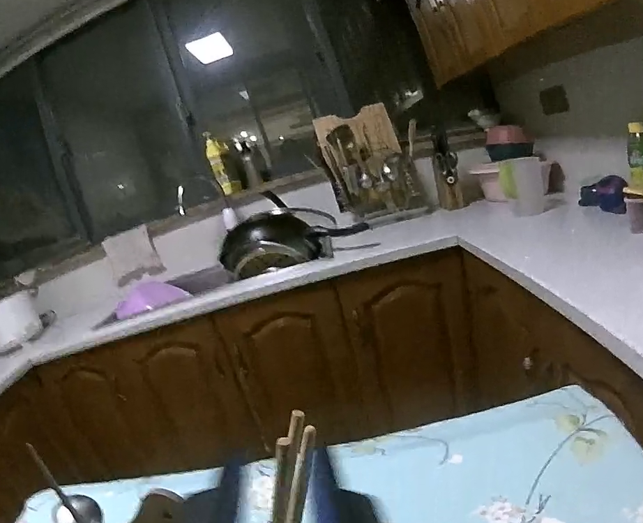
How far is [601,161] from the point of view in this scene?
40.45 inches

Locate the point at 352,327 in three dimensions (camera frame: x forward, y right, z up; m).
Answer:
(1.087, 0.080, -0.165)

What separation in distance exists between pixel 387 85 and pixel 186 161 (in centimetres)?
86.5

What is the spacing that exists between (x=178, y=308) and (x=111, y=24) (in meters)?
1.41

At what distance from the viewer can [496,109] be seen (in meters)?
1.61

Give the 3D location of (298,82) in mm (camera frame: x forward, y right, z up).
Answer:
(1651, -73, 735)

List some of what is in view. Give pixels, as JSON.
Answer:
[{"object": "spoon", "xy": [77, 513]}]

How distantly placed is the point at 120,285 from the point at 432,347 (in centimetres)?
118.5

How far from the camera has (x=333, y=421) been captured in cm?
112.9

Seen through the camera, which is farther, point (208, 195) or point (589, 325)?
point (208, 195)

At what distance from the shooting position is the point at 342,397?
1115 mm

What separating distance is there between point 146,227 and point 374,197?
846 millimetres

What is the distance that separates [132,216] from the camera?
170.1 centimetres

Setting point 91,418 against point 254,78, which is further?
point 254,78

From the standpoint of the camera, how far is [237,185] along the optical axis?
157.9cm

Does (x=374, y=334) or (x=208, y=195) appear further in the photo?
(x=208, y=195)

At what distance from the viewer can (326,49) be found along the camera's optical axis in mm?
1607

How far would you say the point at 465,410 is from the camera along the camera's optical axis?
1125 mm
